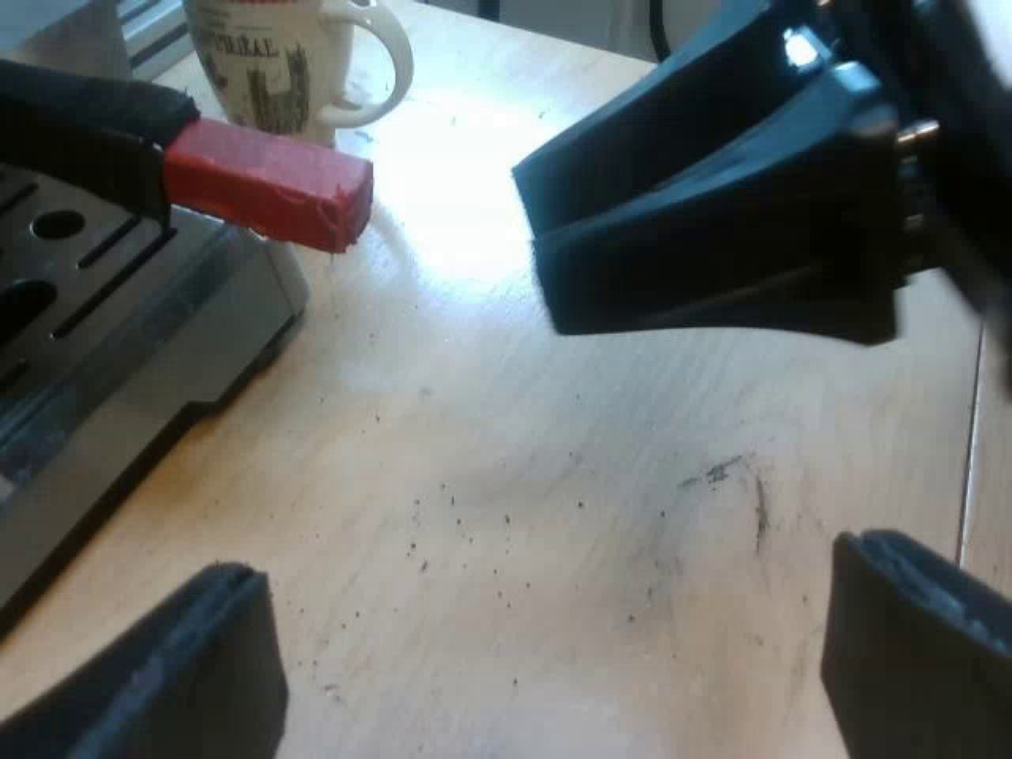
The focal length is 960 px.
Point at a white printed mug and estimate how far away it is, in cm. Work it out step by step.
Position in the image: (291, 64)
Edge pixels: (206, 73), (411, 73)
Apparent size = 411 − 206 = 205 px
Physical size ≈ 9.3 cm
Depth = focal length × physical size ÷ apparent size = 960 × 9.3 ÷ 205 = 43.6 cm
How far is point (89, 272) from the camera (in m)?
0.336
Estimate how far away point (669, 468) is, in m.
0.368
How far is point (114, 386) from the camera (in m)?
0.314
